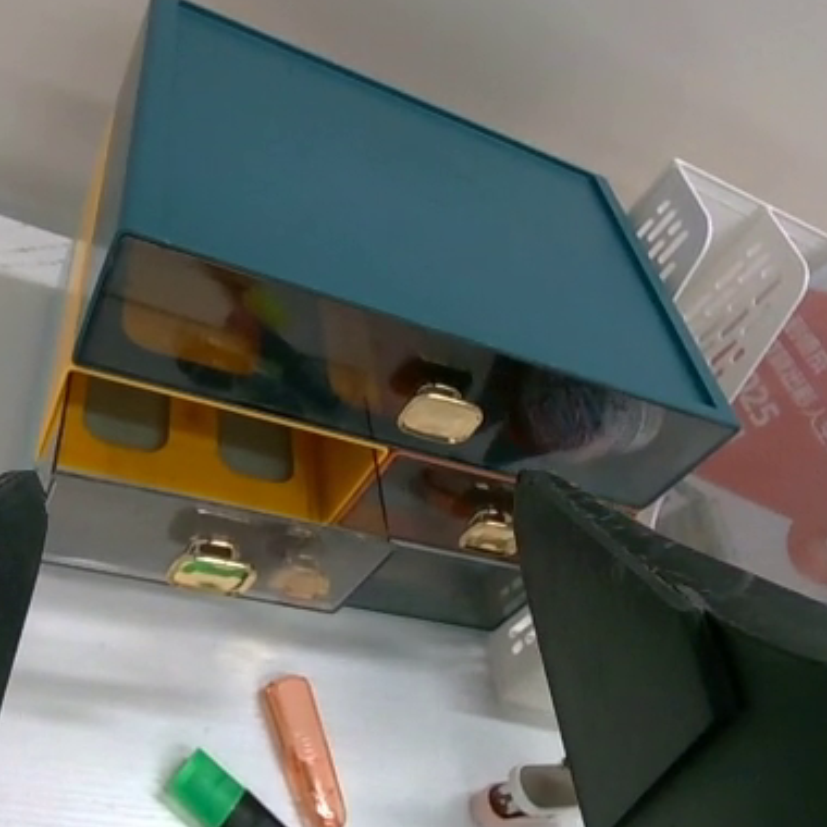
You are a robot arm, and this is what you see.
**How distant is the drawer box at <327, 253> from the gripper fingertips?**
Estimated at 23.9 cm.

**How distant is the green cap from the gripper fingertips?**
Estimated at 32.3 cm.

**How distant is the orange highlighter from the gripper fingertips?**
Estimated at 35.6 cm.

